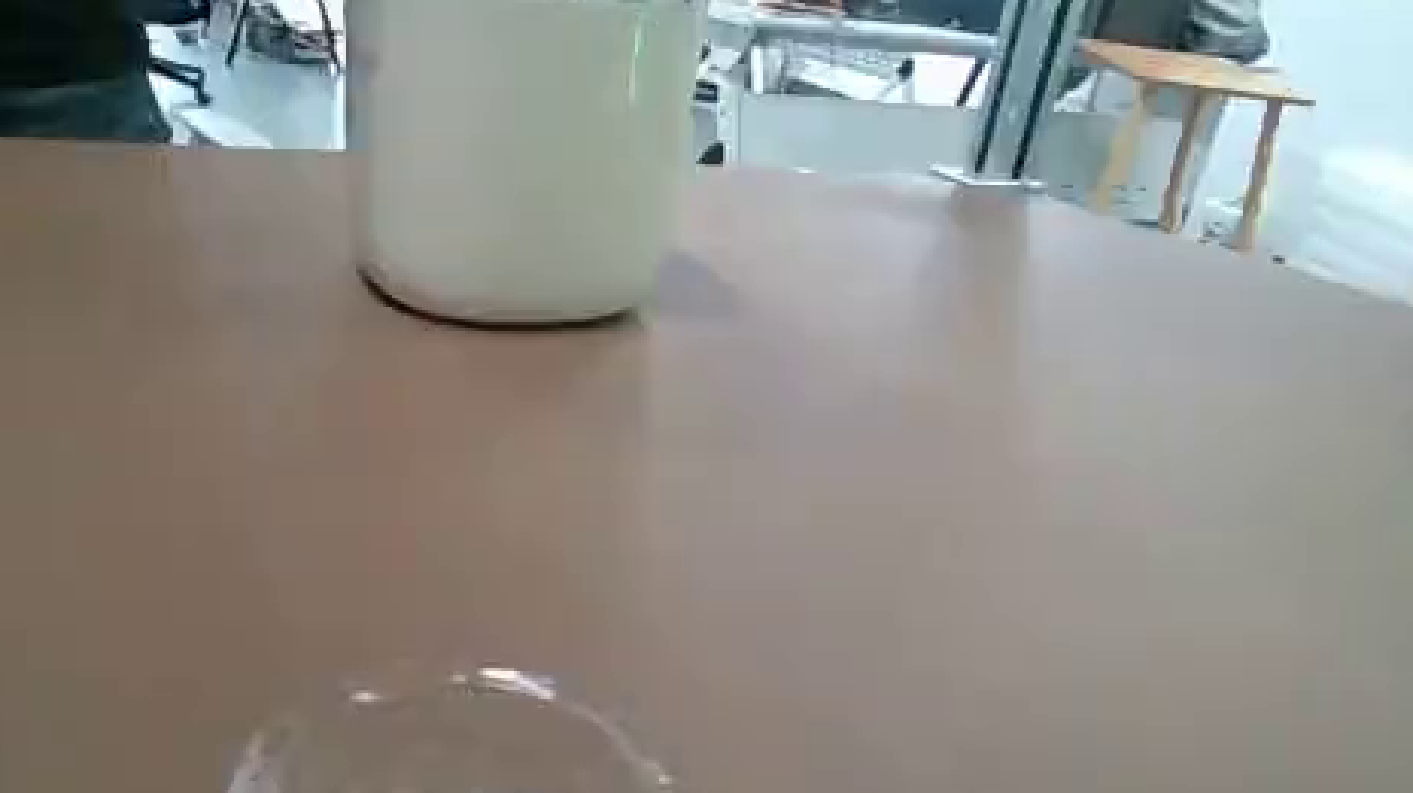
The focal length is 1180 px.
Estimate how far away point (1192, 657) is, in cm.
29.2
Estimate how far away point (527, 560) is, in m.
0.298
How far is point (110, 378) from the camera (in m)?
0.372
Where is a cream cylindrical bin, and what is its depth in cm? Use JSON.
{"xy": [524, 65], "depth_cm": 40.1}
